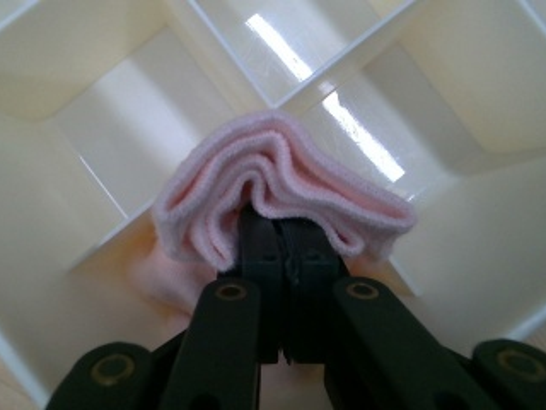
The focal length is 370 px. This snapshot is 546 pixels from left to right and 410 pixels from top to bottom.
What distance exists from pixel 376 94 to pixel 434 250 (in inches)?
2.39

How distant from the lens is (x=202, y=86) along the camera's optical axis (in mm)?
134

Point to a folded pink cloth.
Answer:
(277, 181)

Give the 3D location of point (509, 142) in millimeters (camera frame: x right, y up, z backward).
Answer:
(77, 21, -128)

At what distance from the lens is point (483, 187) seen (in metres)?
0.138

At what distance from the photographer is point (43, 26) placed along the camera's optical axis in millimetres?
94

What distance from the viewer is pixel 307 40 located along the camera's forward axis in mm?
137

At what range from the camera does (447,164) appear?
0.463 ft

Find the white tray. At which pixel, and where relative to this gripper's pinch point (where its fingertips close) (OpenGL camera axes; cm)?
[290,52], offset (0.7, 6.3, -2.4)

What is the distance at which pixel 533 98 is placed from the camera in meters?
0.109

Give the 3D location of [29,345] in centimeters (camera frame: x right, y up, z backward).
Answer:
(-4.3, -2.5, -6.2)

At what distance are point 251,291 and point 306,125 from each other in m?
0.084

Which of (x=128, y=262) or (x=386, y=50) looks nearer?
(x=128, y=262)

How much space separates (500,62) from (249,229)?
0.086m

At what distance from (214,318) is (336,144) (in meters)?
0.093

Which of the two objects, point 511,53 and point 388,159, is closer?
point 511,53

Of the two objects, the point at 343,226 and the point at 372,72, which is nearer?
the point at 343,226

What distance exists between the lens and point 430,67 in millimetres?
134

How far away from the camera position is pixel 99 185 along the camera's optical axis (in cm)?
13.1
